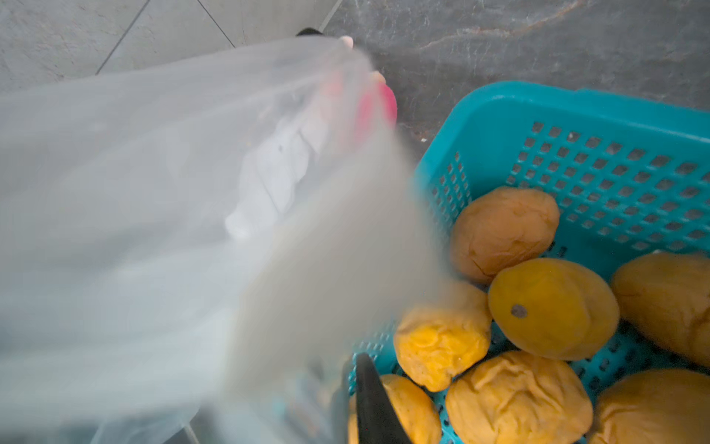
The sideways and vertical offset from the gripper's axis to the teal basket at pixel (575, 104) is 14 cm to the right and 8 cm up.
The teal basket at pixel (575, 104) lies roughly 19 cm from the fingertips.
